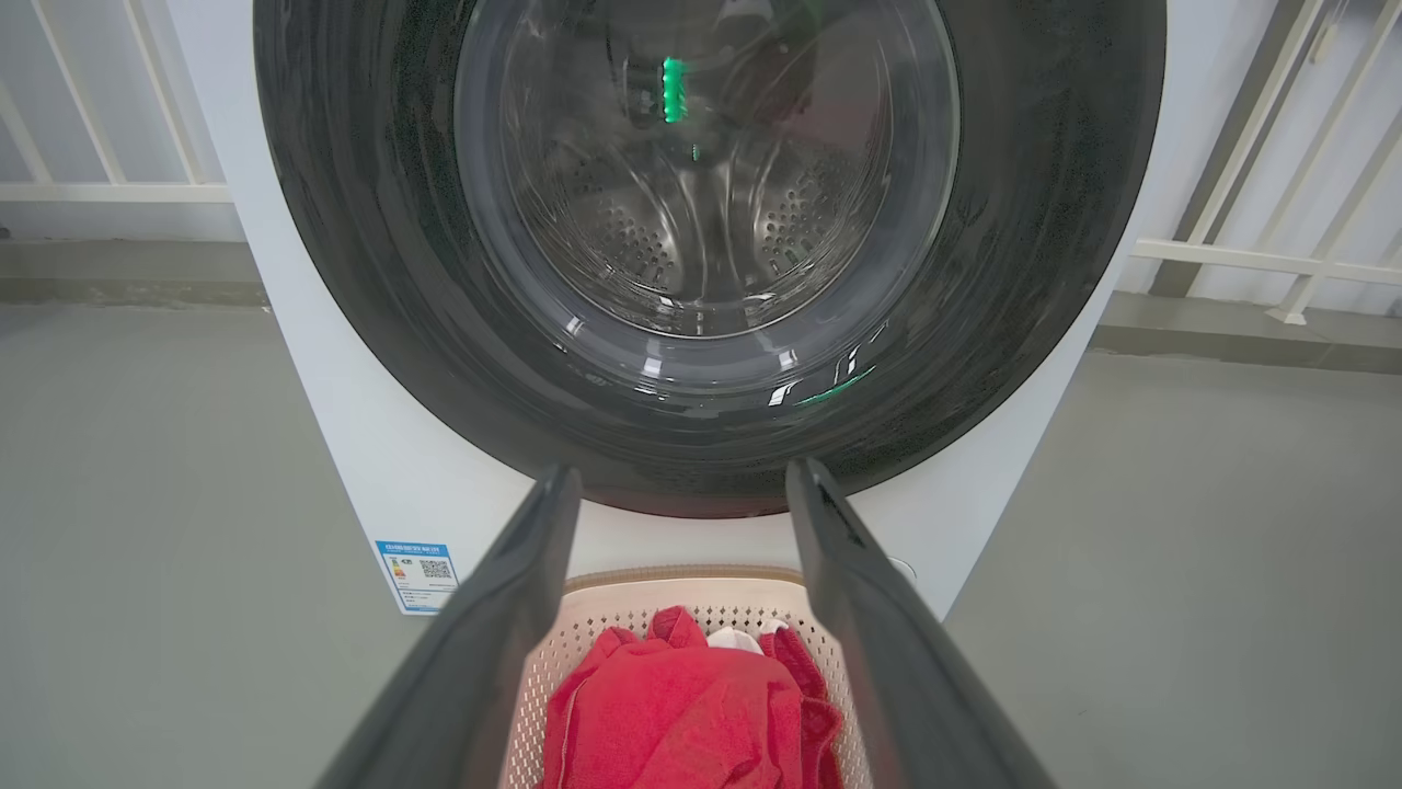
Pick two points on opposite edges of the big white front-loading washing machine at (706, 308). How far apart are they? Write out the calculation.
Physical span ≈ 55.0 cm
Opposite edges: (273, 308), (1102, 308)
Span in pixels = 1102 − 273 = 829 px
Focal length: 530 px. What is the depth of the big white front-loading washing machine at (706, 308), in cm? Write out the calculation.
Distance = focal length × physical span ÷ span in pixels = 530 × 55.0 ÷ 829 = 35.2 cm
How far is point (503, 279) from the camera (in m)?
0.345
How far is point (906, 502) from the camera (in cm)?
45.1
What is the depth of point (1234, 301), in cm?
127.2
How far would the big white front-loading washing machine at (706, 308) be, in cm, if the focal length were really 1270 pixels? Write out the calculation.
Distance = focal length × physical span ÷ span in pixels = 1270 × 55.0 ÷ 829 = 84.3 cm
